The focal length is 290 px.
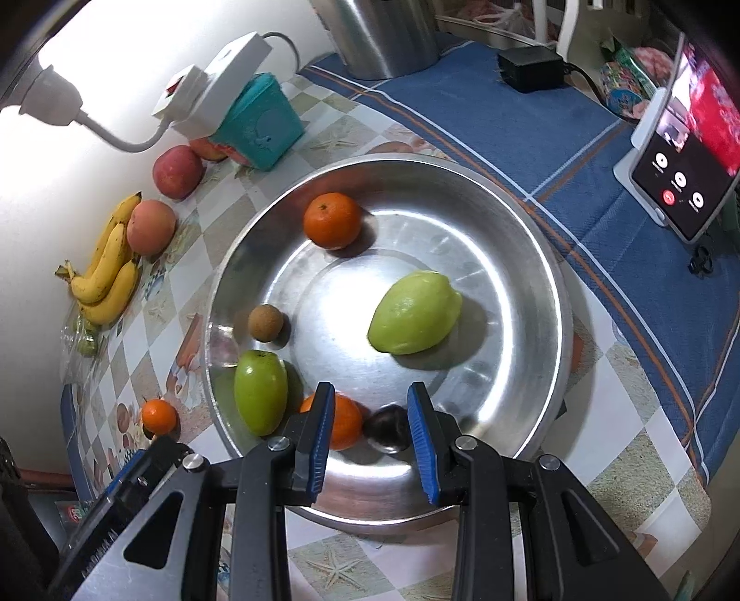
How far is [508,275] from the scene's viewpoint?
0.15m

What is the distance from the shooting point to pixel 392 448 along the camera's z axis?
143mm

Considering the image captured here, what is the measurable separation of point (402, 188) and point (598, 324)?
0.16 metres

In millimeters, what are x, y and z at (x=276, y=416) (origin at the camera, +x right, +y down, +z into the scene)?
(-58, 63, 167)

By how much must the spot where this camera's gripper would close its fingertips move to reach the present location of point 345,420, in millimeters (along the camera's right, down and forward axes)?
(-13, 18, 14)

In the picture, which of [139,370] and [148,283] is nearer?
[139,370]

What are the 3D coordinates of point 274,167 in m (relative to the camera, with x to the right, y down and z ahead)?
(-0.097, -0.157, 0.253)

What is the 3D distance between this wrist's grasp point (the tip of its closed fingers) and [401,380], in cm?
4.3

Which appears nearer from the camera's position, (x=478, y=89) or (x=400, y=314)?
(x=400, y=314)

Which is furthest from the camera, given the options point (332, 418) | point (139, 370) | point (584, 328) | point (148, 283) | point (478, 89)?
point (148, 283)

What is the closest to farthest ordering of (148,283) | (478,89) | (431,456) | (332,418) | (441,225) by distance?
1. (431,456)
2. (332,418)
3. (441,225)
4. (478,89)
5. (148,283)

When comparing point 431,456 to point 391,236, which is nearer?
point 431,456

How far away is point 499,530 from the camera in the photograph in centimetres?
4.3

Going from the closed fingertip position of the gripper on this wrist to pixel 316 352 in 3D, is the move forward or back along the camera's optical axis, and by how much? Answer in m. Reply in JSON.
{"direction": "forward", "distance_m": 0.061}

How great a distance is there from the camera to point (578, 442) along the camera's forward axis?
4.83 inches

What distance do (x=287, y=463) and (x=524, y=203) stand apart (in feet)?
0.67

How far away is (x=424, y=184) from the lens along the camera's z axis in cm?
17.0

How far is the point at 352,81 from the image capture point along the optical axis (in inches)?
10.26

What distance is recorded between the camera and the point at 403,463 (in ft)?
0.51

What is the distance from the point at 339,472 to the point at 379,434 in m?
0.05

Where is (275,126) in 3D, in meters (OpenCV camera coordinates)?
(-0.091, -0.187, 0.221)

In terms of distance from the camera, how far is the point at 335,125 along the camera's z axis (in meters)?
0.24

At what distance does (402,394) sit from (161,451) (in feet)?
0.50

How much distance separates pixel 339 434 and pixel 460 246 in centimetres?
13.5

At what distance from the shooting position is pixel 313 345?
192 mm

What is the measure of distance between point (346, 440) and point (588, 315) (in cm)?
16.3

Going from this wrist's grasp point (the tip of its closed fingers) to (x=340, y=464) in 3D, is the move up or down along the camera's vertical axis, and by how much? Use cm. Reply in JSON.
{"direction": "down", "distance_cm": 5.7}
